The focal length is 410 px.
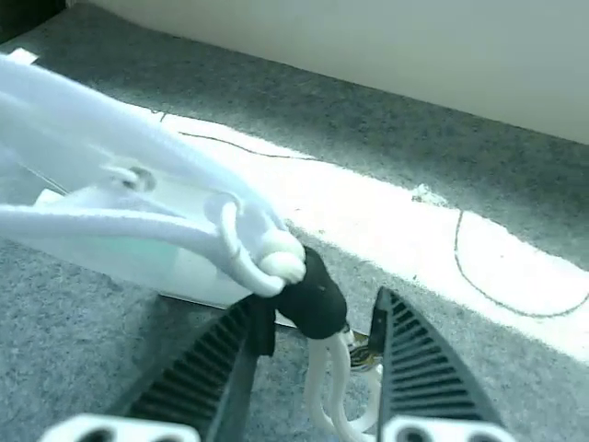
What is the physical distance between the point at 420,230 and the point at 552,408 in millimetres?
143

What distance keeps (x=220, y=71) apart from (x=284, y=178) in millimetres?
197

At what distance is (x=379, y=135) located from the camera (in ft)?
1.313

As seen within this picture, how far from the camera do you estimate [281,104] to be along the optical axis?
438 mm

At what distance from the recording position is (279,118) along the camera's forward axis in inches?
16.70

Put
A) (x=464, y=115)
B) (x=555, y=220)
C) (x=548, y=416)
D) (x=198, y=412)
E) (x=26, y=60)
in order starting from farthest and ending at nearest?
(x=26, y=60) > (x=464, y=115) > (x=555, y=220) > (x=548, y=416) > (x=198, y=412)

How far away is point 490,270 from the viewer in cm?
30.0

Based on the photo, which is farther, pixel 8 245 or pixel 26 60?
pixel 26 60

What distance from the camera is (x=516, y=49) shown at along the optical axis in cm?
35.5

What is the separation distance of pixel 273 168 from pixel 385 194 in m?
0.103

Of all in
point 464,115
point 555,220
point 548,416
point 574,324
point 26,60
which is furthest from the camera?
point 26,60

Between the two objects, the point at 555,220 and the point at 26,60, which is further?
the point at 26,60

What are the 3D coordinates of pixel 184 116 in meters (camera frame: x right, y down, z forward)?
(-0.126, -0.109, 0.432)

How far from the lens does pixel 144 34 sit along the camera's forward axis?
549 millimetres

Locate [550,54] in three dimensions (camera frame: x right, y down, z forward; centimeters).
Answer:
(20.4, -13.9, 34.5)

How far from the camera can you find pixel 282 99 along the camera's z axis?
0.444 metres

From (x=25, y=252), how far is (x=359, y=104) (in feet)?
1.082

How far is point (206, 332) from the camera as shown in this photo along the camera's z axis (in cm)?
10.1

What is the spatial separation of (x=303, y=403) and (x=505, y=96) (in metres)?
0.325

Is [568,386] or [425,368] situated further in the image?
[568,386]

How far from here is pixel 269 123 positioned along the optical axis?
1.376 ft

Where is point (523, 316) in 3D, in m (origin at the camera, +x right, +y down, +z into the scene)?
(0.145, 0.063, 0.277)

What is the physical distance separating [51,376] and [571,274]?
1.167 feet
